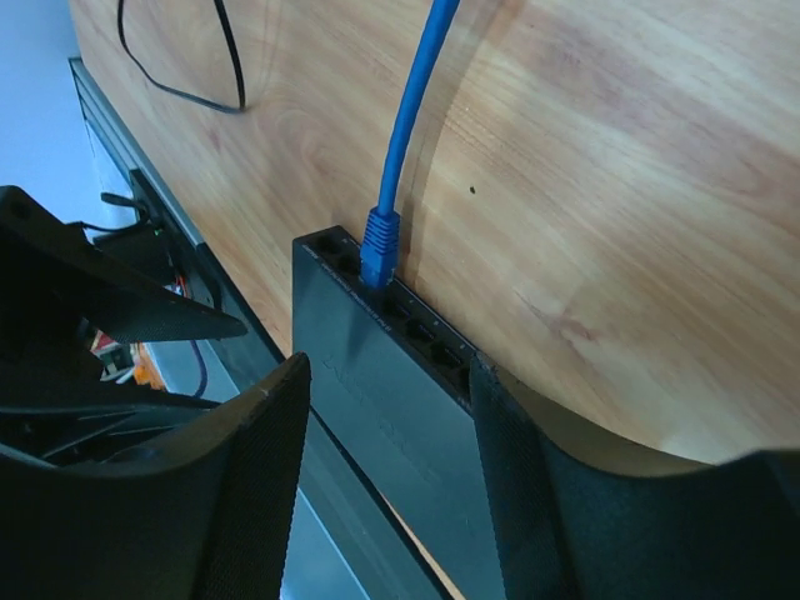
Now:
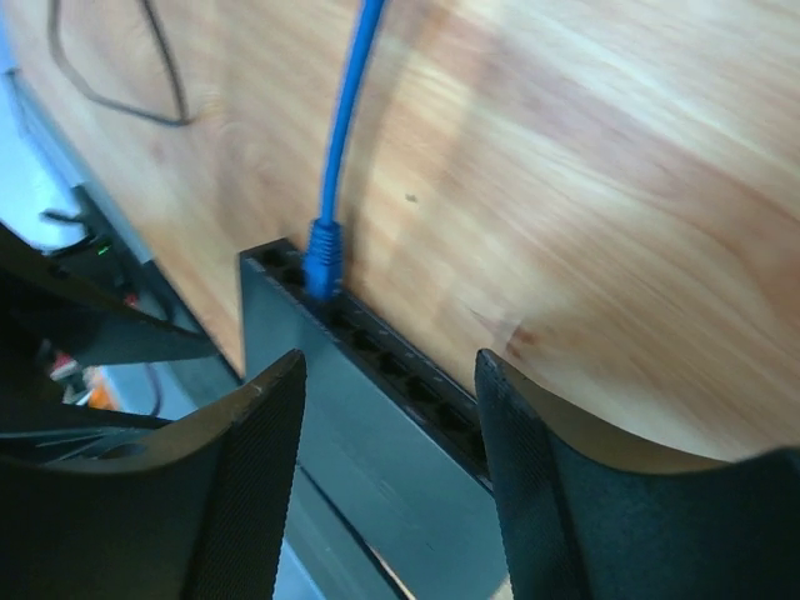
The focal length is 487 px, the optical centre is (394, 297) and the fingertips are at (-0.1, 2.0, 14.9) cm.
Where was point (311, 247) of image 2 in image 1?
[368, 236]
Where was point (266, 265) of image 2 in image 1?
[321, 252]
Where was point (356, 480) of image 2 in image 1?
[400, 466]
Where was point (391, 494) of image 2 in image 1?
[437, 482]
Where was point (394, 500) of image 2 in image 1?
[439, 488]
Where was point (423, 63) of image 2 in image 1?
[494, 54]
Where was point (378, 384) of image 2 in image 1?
[430, 374]
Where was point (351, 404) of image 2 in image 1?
[401, 392]
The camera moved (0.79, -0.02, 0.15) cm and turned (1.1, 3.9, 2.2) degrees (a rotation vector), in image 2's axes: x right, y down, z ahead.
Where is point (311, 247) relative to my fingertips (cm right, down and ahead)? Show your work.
In image 1: (368, 236)
Lens distortion: small
With the camera's turn undone = (368, 236) rotated by (-1.1, -3.9, -2.2) degrees = (333, 247)
Parallax in x = 333 - 311 = 22 px
Pixels from centre = 333 - 394 = -61 px
Depth = (focal length * move right - pixels from centre * move ahead) / parallax = (487 * 0.79 - (-61) * 0.15) / 22 = (384.73 - (-9.15)) / 22 = 393.88 / 22 = 17.9 cm
Right of the camera = (x - centre x) * depth / focal length = (311 - 394) * 17.9 / 487 = -3.1 cm
Down from the camera = (y - centre y) * depth / focal length = (247 - 297) * 17.9 / 487 = -1.8 cm
From the fingertips = (right, down, depth) - fingertips = (-3.1, -1.8, 17.9) - (-0.1, 2.0, 14.9) = (-3.0, -3.8, 3.0) cm
Would closing now pinch that exact spot? no
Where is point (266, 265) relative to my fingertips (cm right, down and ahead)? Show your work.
In image 1: (321, 252)
Lens distortion: small
With the camera's turn undone = (321, 252) rotated by (-1.1, -3.9, -2.2) degrees = (285, 264)
Parallax in x = 285 - 266 = 19 px
Pixels from centre = 285 - 394 = -109 px
Depth = (focal length * move right - pixels from centre * move ahead) / parallax = (487 * 0.79 - (-109) * 0.15) / 19 = (384.73 - (-16.35)) / 19 = 401.08 / 19 = 21.1 cm
Right of the camera = (x - centre x) * depth / focal length = (266 - 394) * 21.1 / 487 = -5.5 cm
Down from the camera = (y - centre y) * depth / focal length = (265 - 297) * 21.1 / 487 = -1.4 cm
From the fingertips = (right, down, depth) - fingertips = (-5.5, -1.4, 21.1) - (-0.1, 2.0, 14.9) = (-5.4, -3.4, 6.2) cm
Would closing now pinch that exact spot? no
